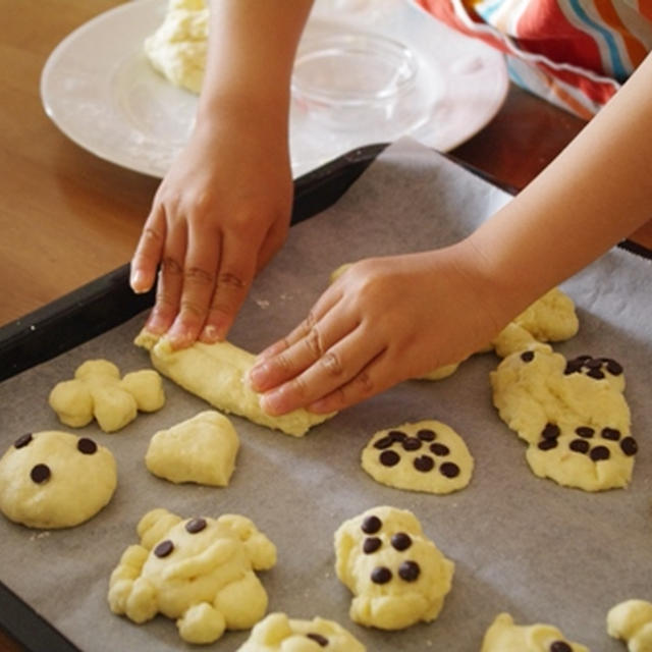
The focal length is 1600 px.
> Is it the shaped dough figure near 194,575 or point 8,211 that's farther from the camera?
That's point 8,211.
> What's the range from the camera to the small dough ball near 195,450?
Depth: 80.9 centimeters.
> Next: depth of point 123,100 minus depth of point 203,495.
It's 29.4 centimeters farther away.
